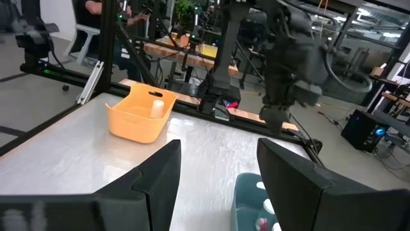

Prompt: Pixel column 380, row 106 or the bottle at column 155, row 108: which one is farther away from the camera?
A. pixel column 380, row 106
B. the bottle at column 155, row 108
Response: A

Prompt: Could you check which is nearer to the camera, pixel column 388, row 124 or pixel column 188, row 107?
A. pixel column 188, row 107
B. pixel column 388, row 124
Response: A

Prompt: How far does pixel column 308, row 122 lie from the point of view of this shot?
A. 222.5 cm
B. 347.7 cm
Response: B

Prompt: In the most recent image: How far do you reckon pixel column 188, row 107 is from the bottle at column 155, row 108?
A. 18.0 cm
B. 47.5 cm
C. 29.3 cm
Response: A

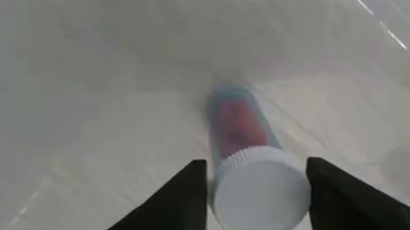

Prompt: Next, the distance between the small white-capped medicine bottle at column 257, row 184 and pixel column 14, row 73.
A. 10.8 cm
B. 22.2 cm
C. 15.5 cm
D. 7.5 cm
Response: A

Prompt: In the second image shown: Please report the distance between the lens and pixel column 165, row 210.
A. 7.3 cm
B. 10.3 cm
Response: A

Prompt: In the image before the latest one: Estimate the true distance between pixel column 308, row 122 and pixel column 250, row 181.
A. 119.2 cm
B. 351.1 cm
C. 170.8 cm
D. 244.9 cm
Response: B

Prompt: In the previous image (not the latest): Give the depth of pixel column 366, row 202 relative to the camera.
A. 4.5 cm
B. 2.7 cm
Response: A

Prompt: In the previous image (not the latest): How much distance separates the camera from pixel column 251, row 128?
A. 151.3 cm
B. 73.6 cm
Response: B

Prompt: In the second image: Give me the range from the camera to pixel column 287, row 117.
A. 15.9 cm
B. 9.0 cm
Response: A

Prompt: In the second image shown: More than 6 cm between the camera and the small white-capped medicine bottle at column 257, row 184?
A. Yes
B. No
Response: A

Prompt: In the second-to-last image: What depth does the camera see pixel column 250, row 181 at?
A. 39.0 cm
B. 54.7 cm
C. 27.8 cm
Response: A

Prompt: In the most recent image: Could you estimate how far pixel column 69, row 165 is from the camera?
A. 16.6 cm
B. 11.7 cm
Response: A

